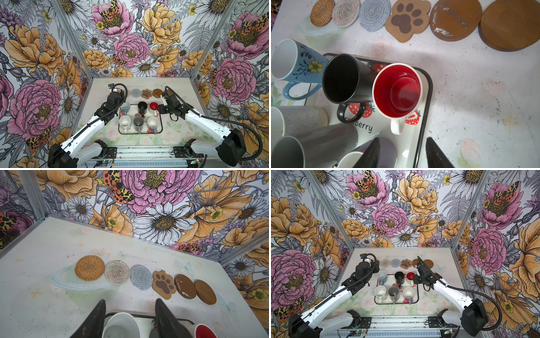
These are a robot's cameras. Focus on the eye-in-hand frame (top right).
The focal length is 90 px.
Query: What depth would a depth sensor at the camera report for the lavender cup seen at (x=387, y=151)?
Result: 7.4 inches
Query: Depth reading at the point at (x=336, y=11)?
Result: 12.4 inches
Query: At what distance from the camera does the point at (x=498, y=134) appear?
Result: 7.1 inches
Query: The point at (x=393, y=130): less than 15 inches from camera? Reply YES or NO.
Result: YES
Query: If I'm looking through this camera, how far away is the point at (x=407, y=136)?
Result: 8.5 inches
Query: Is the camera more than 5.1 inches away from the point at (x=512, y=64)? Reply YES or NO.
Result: YES
